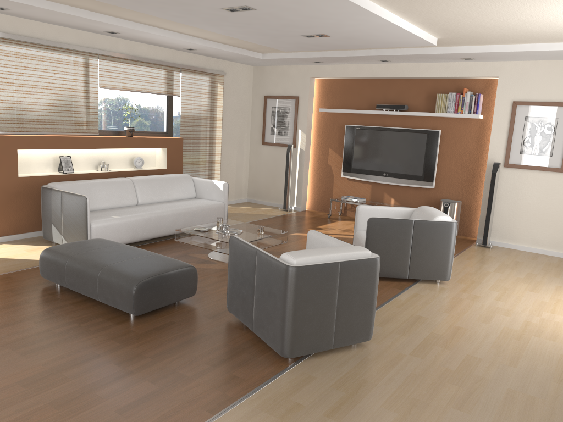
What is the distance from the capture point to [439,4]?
4136 mm

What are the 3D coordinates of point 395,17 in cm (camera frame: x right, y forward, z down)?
(108, 463, -184)

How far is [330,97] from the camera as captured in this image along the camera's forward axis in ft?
27.4

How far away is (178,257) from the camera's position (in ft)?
17.6

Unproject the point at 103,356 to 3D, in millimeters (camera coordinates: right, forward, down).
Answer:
(-1126, 3087, 924)

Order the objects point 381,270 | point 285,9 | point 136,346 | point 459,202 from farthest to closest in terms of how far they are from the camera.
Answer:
point 459,202, point 381,270, point 285,9, point 136,346

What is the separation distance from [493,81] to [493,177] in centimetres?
142

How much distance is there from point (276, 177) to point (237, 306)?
541 cm

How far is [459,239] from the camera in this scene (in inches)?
281

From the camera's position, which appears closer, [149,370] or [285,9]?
[149,370]

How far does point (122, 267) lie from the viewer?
12.5ft

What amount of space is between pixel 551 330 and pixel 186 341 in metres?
2.89

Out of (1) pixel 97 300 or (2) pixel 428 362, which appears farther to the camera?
(1) pixel 97 300

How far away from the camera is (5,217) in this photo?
557cm

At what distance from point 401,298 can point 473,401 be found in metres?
1.68

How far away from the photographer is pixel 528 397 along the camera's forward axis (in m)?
2.91

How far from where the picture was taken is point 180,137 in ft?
25.2

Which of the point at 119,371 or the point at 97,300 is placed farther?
the point at 97,300

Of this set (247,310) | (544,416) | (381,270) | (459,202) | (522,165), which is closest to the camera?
(544,416)

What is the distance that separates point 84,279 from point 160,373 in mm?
1329

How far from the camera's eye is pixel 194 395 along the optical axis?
2.72m

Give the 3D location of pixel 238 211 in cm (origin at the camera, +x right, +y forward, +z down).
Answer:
(-73, 830, 0)

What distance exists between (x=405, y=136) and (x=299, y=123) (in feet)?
6.15
